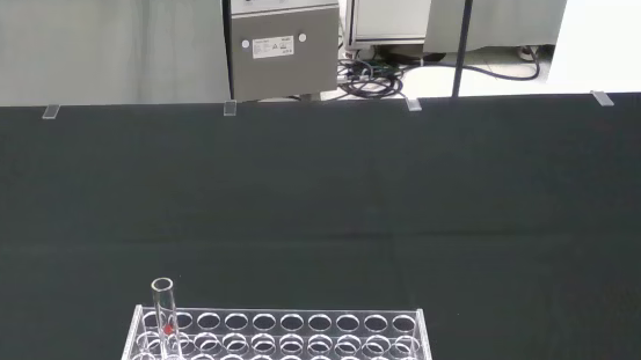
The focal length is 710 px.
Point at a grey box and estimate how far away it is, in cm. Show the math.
Pixel: (282, 39)
Edge pixels: (231, 43), (336, 43)
Apparent span = 336 - 231 = 105 px
True span ≈ 30.1 cm
Distance = focal length * true span / apparent span = 710 * 30.1 / 105 = 203.5 cm
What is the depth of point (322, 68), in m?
2.05
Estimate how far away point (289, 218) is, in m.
0.83
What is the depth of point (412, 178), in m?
0.89
